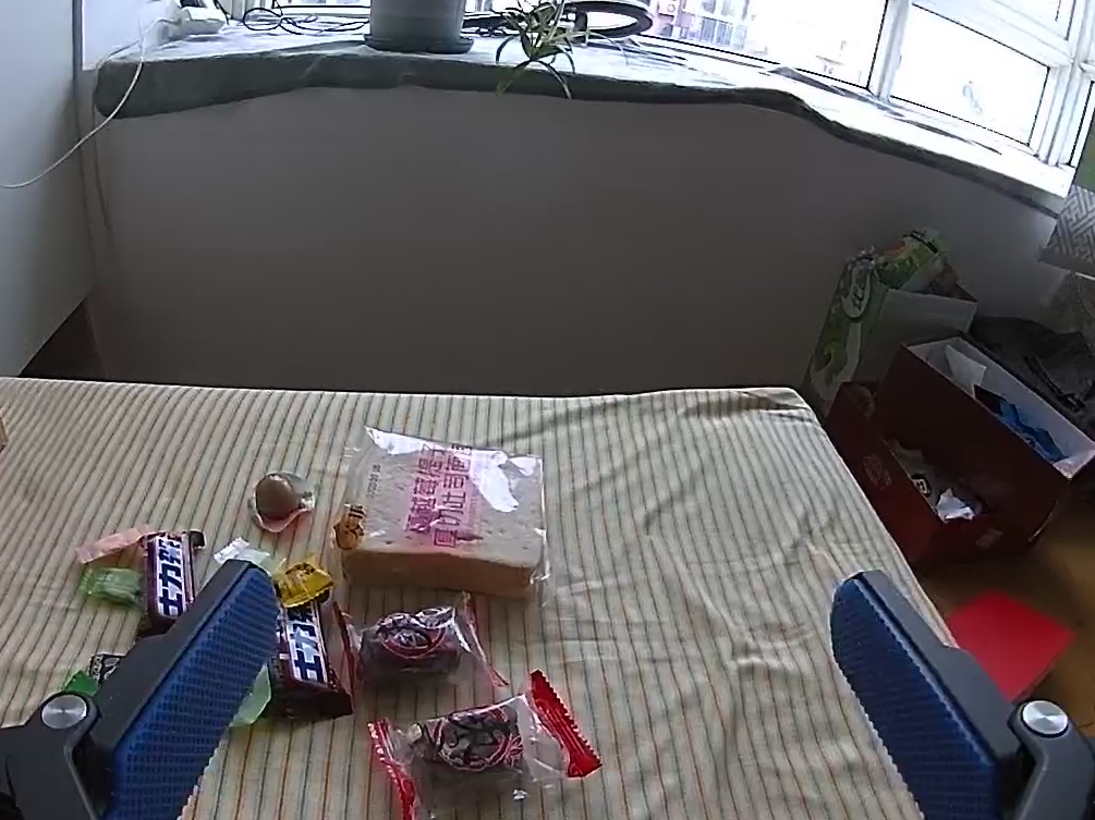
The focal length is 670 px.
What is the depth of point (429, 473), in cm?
35.7
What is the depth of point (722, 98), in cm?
77.3
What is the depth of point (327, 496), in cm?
38.4
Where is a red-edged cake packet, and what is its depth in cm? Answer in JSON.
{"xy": [518, 746], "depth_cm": 24.2}
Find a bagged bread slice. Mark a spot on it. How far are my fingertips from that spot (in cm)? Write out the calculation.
Where the fingertips would meet: at (554, 565), depth: about 12.9 cm
Bagged bread slice: at (433, 515), depth: about 33.6 cm
Forward = object depth - fingertip depth = 33.6 - 12.9 = 20.7 cm
Right of the fingertips: about -6.0 cm
Down from the fingertips: about 3.3 cm
Distance = sqrt(forward^2 + right^2 + down^2) = sqrt(20.7^2 + (-6.0)^2 + 3.3^2) = 21.8 cm
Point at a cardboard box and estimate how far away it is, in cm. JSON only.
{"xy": [916, 406], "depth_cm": 78.3}
